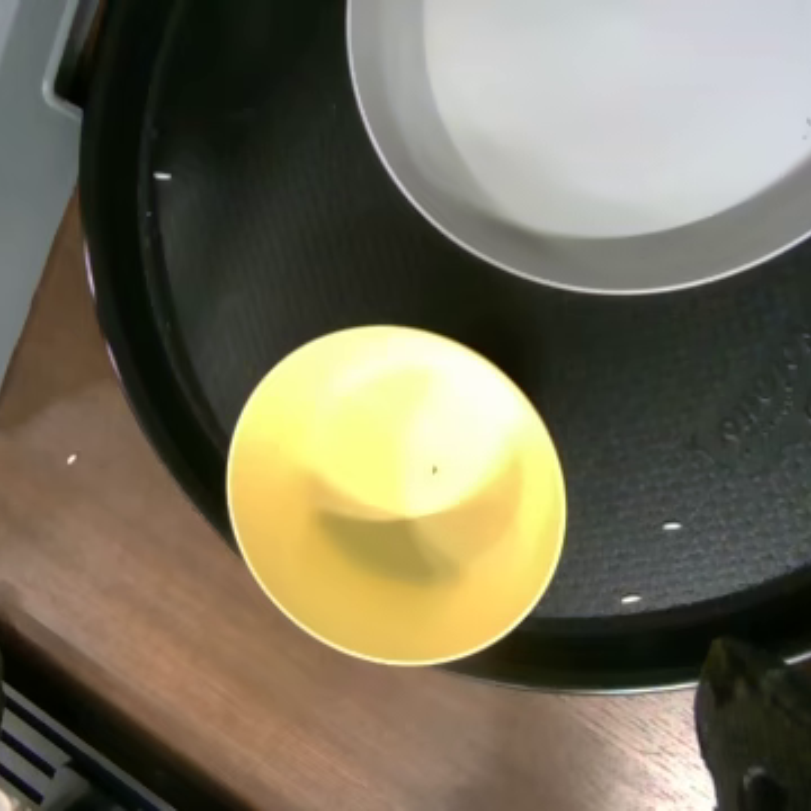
Operator: If the two vertical halves of the frame changed places, would the part of the plate @ (656, 125) be found to the right of the centre line?
1. no 2. yes
Robot: 1.
Operator: Swinging the camera left or right would put the plate @ (656, 125) farther from the centre of view. Which is it?
1. right 2. left
Robot: 2.
Operator: Suppose the image is mirrored across its horizontal midline. Is the round tray @ (803, 451) then right or left of centre?
1. left 2. right
Robot: 2.
